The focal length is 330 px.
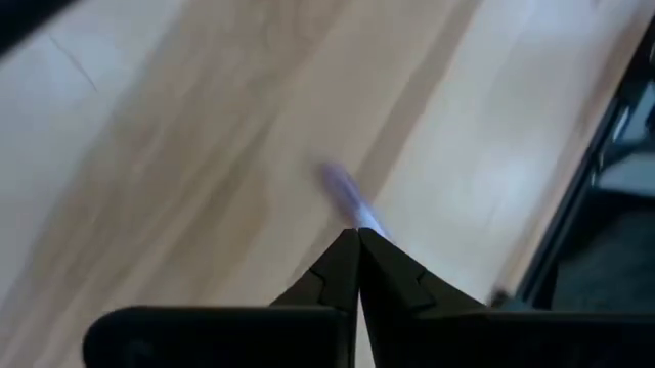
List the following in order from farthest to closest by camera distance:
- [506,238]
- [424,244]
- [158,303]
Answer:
[506,238], [424,244], [158,303]

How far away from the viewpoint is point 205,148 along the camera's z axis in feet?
0.397

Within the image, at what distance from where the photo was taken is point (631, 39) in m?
0.230

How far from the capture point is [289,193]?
0.137 meters

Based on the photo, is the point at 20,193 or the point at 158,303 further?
the point at 158,303

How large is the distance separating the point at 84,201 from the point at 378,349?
102mm

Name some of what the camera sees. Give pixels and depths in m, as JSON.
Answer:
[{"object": "thin purple-pink pen", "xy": [348, 194], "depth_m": 0.148}]

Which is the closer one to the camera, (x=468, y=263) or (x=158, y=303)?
(x=158, y=303)

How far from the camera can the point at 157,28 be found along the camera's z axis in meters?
0.110

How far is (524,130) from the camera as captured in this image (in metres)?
0.194

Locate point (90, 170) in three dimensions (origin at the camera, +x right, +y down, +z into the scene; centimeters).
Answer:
(-7.8, -0.6, 10.7)

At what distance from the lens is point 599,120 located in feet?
0.739

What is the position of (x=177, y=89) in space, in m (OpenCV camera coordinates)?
(-0.053, -0.034, 0.115)

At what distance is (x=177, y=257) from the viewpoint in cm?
12.1

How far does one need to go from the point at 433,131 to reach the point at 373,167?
3.9cm

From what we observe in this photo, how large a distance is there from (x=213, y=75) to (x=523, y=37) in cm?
17.0

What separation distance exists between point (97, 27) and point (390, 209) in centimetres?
13.2

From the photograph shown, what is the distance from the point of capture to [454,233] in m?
0.180
